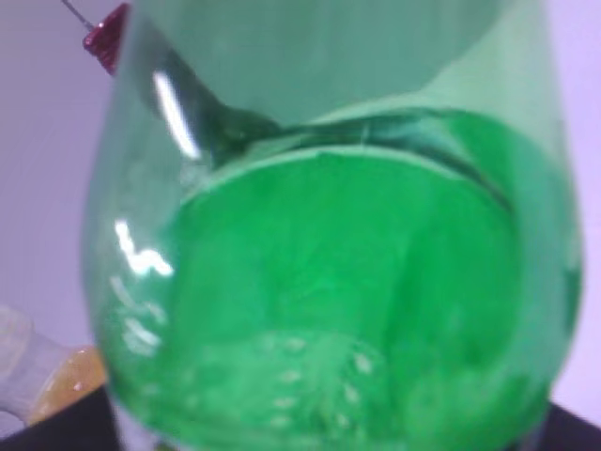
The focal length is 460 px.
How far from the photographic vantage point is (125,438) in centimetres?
6.3

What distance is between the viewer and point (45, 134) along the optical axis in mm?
381

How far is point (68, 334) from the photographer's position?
1.388ft

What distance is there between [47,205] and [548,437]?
42.4 centimetres

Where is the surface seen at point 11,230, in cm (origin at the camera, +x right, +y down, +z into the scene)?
(-25.0, 1.5, 39.9)

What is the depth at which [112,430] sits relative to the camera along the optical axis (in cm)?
6.5

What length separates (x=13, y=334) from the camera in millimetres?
223

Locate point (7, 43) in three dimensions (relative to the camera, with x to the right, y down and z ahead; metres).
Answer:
(-0.233, -0.133, 0.365)

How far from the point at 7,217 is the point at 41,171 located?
50 millimetres

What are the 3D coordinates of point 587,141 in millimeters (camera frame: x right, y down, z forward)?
(181, -45, 297)

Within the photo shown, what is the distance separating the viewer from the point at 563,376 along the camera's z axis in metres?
0.223

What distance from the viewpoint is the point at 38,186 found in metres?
0.393

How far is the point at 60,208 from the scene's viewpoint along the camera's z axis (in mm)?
403

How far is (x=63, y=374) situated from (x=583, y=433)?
236mm

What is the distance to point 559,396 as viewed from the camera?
0.217 metres
